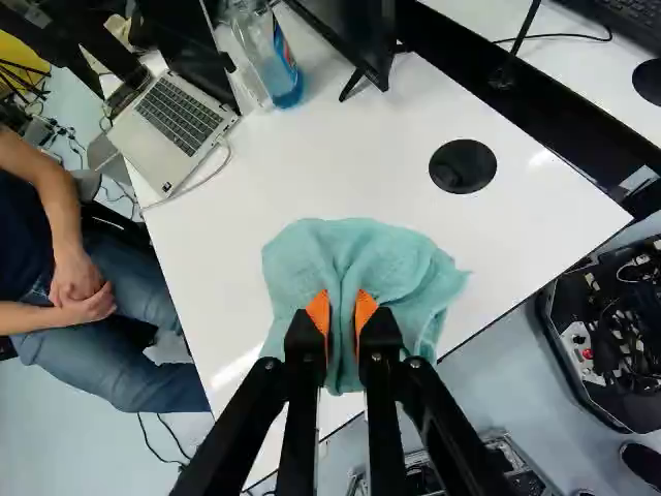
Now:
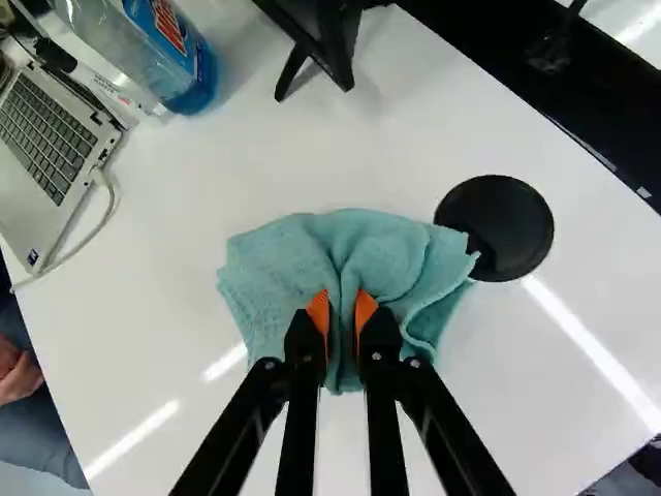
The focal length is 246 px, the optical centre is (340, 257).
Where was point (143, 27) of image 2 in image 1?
[277, 52]
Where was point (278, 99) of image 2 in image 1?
[341, 100]
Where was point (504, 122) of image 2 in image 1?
[473, 113]
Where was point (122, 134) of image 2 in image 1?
[239, 118]
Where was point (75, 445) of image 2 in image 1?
[180, 304]
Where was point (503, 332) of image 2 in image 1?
[466, 220]
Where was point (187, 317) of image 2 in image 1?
[273, 220]
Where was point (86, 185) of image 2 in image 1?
[212, 145]
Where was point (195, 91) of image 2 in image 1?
[292, 93]
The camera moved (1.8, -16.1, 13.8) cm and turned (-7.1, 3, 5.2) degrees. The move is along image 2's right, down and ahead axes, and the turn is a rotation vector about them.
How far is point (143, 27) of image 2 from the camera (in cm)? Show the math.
Same point in image 1: (277, 52)
Lens distortion: too large to triangulate
Depth ~ 19.6 cm
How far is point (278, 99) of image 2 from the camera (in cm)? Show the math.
Same point in image 1: (341, 100)
Lens distortion: small
Corrected for the turn = (341, 100) rotated by (7.1, -3, -5.2) degrees = (310, 54)
Shift in y = 54 - 99 = -45 px
Pixels from centre = 54 - 257 = -203 px
Depth = (focal length * move down - pixels from centre * move ahead) / shift = (246 * (-16.1) - (-203) * 13.8) / (-45) = (-3960.6 - (-2801.4)) / (-45) = -1159.2 / (-45) = 25.8 cm
